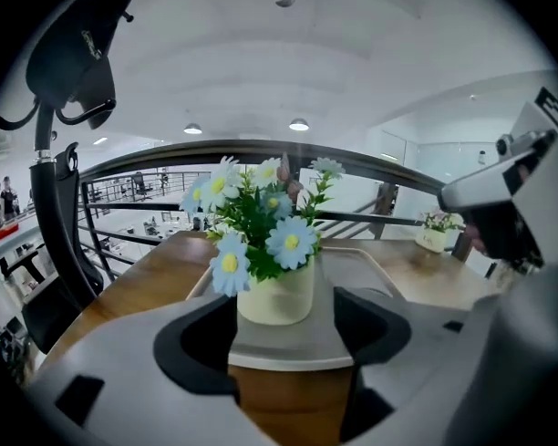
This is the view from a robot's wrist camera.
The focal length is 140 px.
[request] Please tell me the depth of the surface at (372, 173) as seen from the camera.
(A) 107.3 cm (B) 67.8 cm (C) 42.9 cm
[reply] C
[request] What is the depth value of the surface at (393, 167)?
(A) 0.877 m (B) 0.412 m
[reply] B
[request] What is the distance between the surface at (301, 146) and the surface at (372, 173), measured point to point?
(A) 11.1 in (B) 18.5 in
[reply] A
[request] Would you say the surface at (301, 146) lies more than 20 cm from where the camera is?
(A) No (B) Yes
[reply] B
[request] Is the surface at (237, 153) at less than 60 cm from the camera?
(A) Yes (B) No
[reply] A
